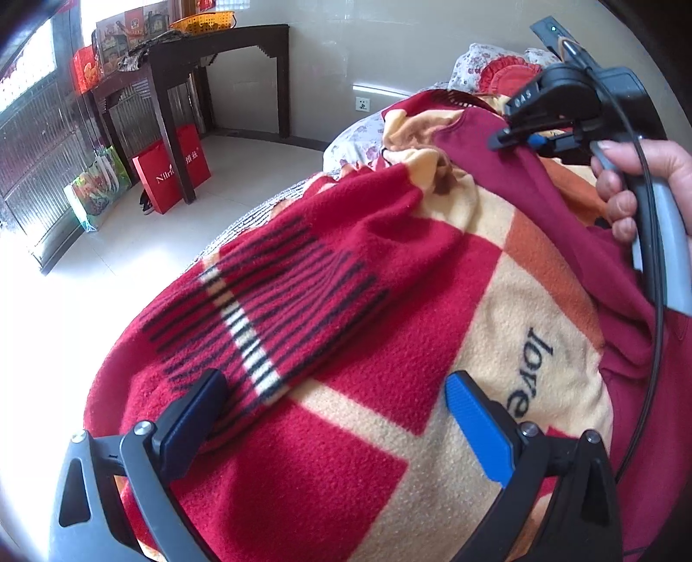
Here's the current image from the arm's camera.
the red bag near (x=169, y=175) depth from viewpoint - 94.9 cm
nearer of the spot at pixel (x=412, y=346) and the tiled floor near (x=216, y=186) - the spot at pixel (x=412, y=346)
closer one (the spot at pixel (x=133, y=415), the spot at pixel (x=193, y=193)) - the spot at pixel (x=133, y=415)
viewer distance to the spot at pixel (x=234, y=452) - 8.4 cm
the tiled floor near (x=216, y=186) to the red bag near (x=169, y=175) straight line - 27.1 cm
